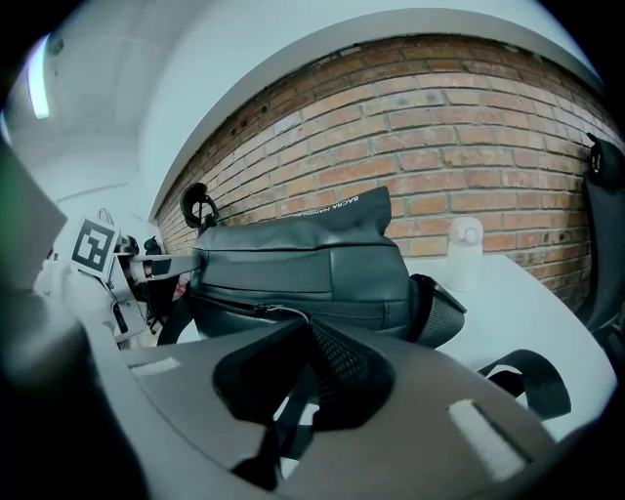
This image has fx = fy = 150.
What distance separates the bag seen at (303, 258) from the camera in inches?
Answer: around 4.9 inches
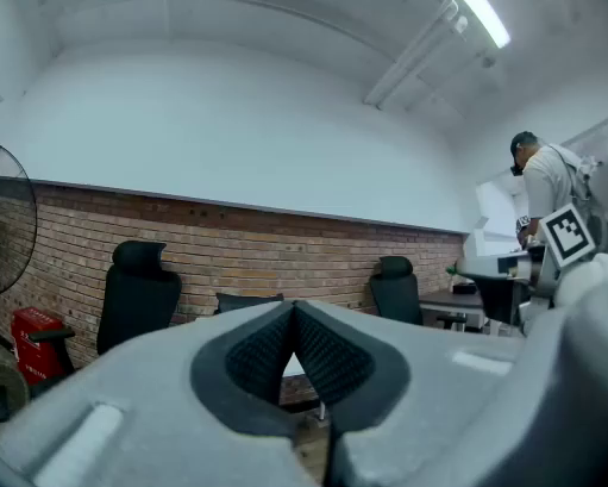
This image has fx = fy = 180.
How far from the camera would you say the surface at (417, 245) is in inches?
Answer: around 67.1 inches
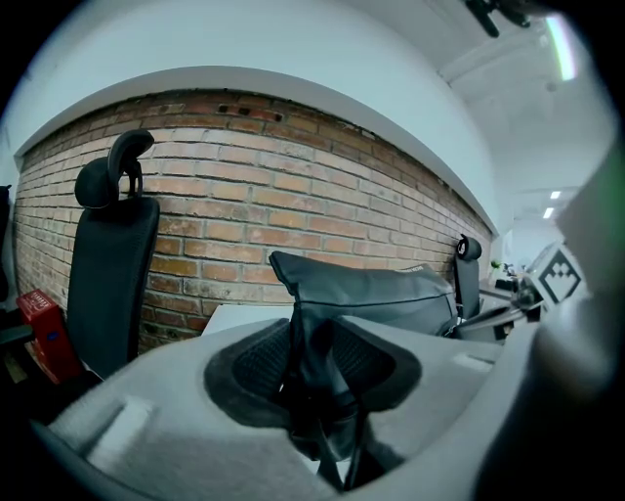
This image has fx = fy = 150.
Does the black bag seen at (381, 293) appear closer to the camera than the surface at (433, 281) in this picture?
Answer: yes
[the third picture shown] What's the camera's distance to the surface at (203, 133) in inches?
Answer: around 12.7 inches
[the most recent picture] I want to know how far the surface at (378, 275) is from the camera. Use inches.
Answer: around 5.7 inches
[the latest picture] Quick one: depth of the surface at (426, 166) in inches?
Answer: around 23.0 inches
